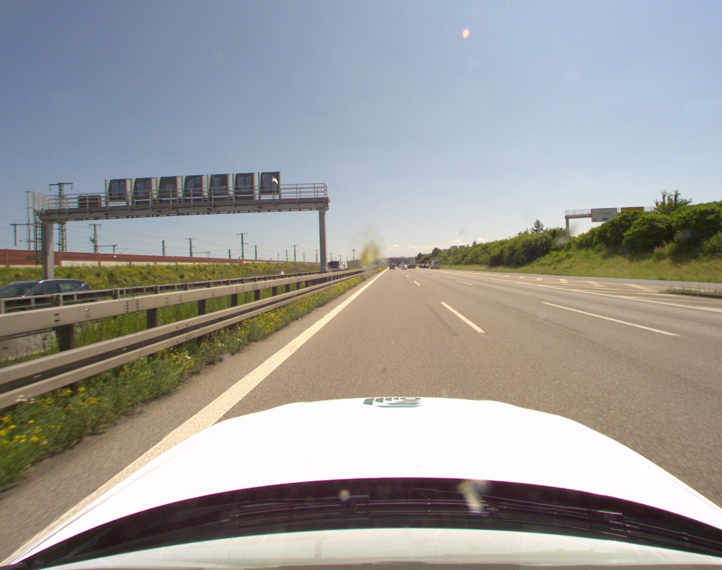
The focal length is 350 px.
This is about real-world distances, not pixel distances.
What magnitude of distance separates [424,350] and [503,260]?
69112 mm

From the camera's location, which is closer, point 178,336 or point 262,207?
point 178,336

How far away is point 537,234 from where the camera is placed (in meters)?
58.2

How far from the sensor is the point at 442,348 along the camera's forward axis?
20.2 feet

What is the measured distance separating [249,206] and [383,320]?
19.2 metres

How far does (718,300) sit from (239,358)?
1579 centimetres

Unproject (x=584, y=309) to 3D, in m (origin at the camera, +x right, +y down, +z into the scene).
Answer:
(6.94, 0.74, 10.47)

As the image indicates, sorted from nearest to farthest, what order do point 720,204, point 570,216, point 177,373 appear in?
1. point 177,373
2. point 720,204
3. point 570,216

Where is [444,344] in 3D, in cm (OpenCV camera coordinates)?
(155, 107, 640)

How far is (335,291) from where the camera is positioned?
1663 cm

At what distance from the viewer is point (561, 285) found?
21.2 meters

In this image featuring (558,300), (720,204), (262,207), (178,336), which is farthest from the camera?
(720,204)

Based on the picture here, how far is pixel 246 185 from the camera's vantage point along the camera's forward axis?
2635 cm

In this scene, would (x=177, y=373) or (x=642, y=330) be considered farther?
(x=642, y=330)

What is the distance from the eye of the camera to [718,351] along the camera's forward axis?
530cm

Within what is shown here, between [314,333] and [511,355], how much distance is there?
13.7 ft

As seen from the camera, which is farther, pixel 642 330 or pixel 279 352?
pixel 642 330

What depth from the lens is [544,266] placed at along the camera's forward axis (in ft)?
168

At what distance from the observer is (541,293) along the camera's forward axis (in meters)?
15.9

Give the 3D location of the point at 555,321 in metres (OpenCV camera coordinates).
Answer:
(4.85, 0.89, 8.48)

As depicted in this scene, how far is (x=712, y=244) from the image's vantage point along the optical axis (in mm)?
26899

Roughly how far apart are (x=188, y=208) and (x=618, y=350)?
88.1 feet

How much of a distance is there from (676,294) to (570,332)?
1125 cm
